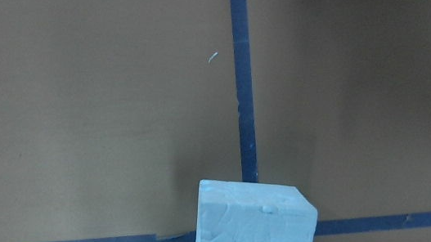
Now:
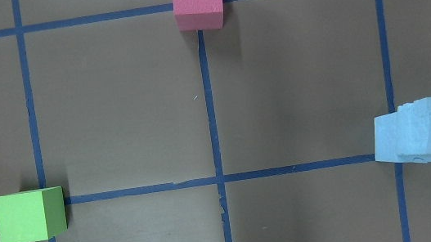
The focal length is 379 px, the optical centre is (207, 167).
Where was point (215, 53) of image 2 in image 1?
out of view
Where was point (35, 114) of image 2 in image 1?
out of view
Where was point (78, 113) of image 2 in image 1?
out of view
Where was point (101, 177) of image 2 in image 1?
[6, 213]
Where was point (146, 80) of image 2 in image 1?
[105, 10]
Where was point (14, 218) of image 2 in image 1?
out of view
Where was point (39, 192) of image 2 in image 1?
out of view
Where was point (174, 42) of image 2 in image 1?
out of view
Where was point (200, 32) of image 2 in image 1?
out of view
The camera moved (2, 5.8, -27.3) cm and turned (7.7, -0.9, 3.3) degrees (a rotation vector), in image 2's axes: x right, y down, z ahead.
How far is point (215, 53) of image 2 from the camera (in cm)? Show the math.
In image 1: out of view, so can't triangulate
Estimated depth ~ 50.7 cm
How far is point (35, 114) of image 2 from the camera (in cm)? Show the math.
In image 1: out of view, so can't triangulate
Estimated depth ~ 51.4 cm
